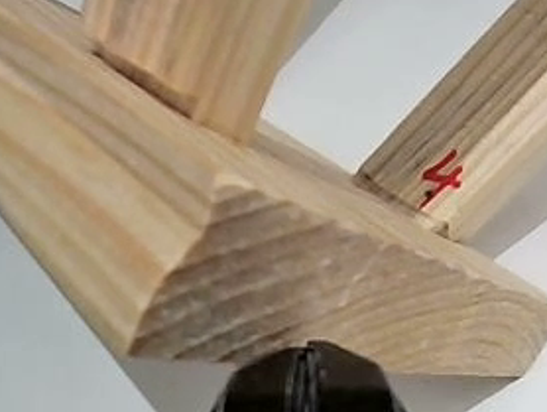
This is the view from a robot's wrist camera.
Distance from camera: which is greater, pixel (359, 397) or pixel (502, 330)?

Pixel (502, 330)

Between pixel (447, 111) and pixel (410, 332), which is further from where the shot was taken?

Pixel (447, 111)

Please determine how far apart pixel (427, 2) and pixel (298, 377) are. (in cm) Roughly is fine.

28 centimeters

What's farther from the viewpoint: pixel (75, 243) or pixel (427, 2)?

Pixel (427, 2)

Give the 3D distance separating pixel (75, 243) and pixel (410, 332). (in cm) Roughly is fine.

7 centimeters

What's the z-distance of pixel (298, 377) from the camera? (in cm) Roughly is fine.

8 centimeters

